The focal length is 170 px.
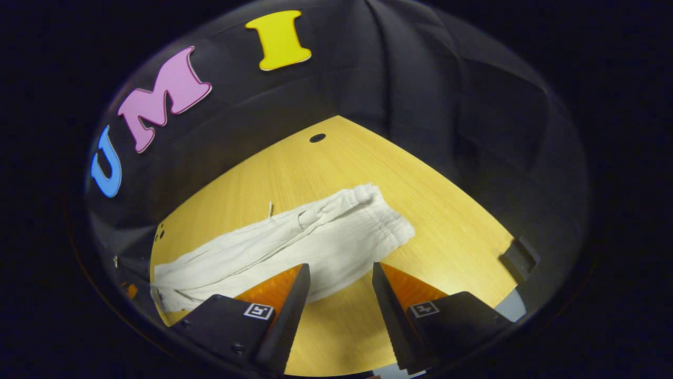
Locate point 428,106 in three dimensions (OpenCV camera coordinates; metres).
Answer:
(0.308, -0.336, 0.440)

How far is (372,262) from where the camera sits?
201mm

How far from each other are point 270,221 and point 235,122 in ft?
1.292

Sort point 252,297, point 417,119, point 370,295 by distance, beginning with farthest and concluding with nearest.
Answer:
1. point 417,119
2. point 370,295
3. point 252,297

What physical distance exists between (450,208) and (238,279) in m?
0.367

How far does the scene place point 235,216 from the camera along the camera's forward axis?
0.359 m

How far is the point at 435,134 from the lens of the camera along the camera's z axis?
1.599ft

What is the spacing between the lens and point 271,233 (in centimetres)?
26.6

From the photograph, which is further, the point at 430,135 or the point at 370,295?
the point at 430,135

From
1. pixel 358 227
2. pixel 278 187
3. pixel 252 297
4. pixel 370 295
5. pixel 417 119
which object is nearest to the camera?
pixel 252 297

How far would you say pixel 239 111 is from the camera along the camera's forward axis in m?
0.399

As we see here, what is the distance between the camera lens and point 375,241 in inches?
8.56

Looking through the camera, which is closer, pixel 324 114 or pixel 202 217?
pixel 202 217

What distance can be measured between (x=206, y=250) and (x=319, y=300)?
11.99 inches

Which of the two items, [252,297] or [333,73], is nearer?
[252,297]

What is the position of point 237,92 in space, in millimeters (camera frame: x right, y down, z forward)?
(-294, -339, 343)

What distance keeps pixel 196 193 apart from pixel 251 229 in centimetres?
47.9

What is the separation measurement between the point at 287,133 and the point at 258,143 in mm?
113

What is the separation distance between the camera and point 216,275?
223 mm

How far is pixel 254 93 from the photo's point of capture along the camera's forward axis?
0.377 m

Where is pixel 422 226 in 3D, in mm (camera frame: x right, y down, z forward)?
(121, 51, 213)

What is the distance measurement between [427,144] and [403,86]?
0.852ft

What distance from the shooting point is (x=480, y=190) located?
43.2 centimetres
